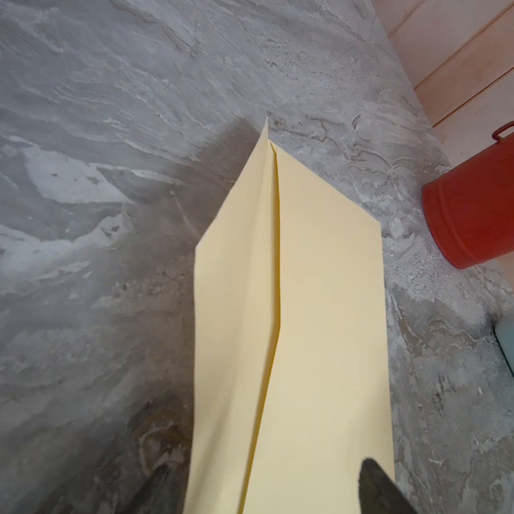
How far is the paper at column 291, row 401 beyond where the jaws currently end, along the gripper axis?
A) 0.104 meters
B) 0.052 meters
B
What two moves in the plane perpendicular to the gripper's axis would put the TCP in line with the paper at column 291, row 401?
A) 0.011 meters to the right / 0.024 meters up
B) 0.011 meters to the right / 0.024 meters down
B
